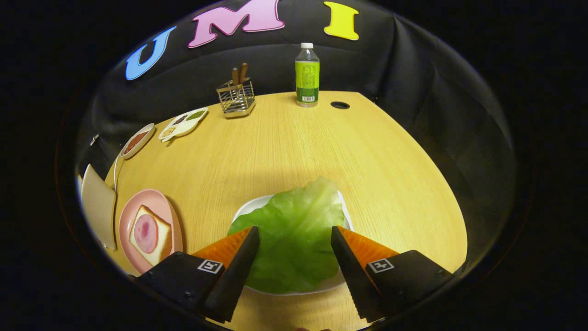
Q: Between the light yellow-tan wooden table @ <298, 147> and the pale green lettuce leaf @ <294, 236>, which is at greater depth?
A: the light yellow-tan wooden table
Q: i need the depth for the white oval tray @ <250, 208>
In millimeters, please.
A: ~170 mm
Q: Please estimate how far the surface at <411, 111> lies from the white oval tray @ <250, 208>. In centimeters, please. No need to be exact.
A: ~80 cm
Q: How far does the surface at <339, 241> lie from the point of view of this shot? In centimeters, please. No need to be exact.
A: ~11 cm
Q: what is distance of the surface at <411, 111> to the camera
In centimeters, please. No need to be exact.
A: ~52 cm
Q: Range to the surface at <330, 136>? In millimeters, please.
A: ~276 mm
